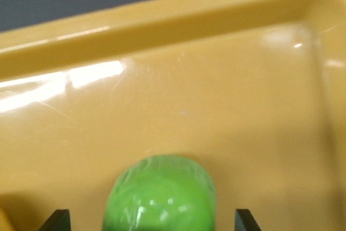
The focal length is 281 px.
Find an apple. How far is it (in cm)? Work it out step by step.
Pixel: (159, 217)
Edges: (103, 218), (214, 226)
Size in pixels = sqrt((214 - 103)^2 + (226 - 218)^2) = 111 px
Physical size ≈ 6.2 cm
Depth = focal length * physical size / size in pixels = 281 * 6.2 / 111 = 15.7 cm
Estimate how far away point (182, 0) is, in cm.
18.2
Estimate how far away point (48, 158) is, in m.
0.215
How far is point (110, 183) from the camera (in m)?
0.213
